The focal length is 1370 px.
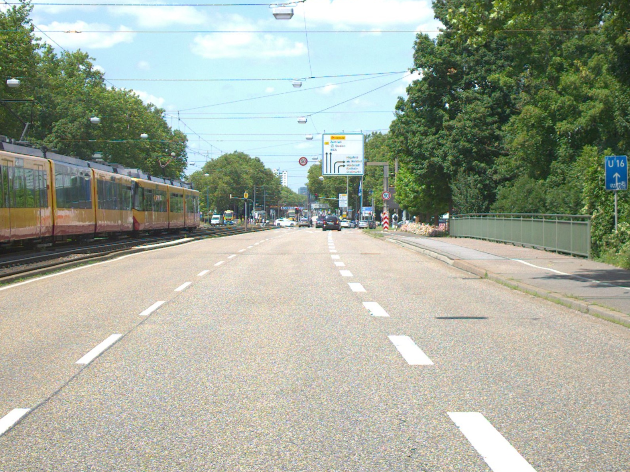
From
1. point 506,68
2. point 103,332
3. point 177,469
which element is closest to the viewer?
point 177,469

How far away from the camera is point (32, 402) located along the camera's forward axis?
33.9 feet

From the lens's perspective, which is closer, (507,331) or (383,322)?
(507,331)

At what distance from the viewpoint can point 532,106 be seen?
66.4m

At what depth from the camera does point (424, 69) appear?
248 feet

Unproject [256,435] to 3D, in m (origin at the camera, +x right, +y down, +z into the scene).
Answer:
(-0.39, 1.32, 9.09)

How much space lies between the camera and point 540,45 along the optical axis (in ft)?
221

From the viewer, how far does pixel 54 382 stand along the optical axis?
11.6 m

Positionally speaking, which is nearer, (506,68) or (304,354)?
(304,354)

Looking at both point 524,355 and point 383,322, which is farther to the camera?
point 383,322

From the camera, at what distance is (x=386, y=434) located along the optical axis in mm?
9191

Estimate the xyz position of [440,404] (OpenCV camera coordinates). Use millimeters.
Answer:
(970, 1289, 10566)

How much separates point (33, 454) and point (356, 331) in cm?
887

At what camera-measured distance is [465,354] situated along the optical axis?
46.4ft

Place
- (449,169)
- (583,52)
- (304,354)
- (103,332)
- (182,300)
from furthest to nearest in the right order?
(449,169)
(583,52)
(182,300)
(103,332)
(304,354)

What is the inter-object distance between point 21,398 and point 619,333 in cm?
890

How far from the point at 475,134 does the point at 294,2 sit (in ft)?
108

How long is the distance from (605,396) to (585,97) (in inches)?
2144

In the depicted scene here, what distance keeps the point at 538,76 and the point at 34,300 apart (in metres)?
49.7

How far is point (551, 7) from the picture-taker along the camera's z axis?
75.3ft

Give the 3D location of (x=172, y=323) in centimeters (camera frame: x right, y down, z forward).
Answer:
(-184, 112, 1763)

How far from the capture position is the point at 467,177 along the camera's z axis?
7399 cm

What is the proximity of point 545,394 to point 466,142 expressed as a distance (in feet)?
210
